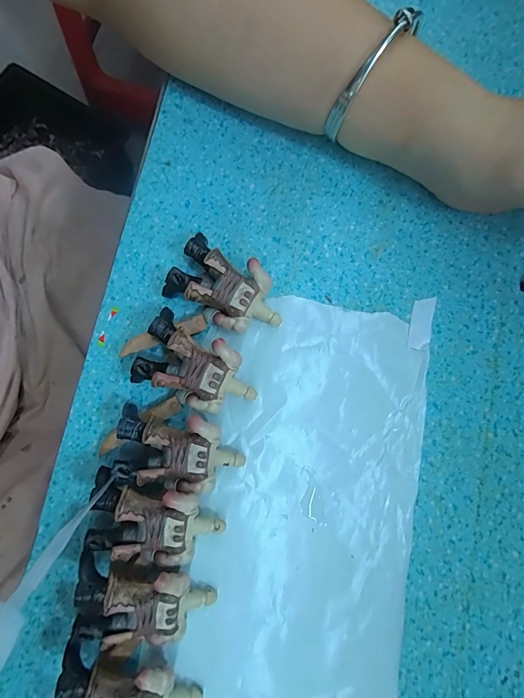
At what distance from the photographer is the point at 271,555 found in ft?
0.599

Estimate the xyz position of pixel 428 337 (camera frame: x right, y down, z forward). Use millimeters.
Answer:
(89, -6, 201)

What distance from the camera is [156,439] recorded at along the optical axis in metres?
0.172

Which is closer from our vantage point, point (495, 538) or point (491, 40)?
point (495, 538)

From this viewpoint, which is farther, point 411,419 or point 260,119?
point 260,119

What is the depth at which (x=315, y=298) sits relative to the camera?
0.205m

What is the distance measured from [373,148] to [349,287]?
7.2cm

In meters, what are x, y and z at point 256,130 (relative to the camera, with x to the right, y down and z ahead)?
(-0.003, -0.127, 0.220)

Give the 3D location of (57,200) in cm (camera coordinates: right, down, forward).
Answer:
(-19.0, -13.8, 35.0)

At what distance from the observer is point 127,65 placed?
2.475 feet

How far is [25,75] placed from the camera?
80.8 cm

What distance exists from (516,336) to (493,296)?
25 mm

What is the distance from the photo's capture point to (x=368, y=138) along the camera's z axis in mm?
190

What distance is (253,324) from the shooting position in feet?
0.659

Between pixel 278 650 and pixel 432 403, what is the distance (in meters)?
0.140

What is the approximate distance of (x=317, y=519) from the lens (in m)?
0.187

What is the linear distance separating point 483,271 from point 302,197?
109mm

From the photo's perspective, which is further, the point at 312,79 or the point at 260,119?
the point at 260,119

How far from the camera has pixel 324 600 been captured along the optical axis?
0.180 meters

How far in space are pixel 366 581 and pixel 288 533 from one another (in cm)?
4.3

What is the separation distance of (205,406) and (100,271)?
22.0cm
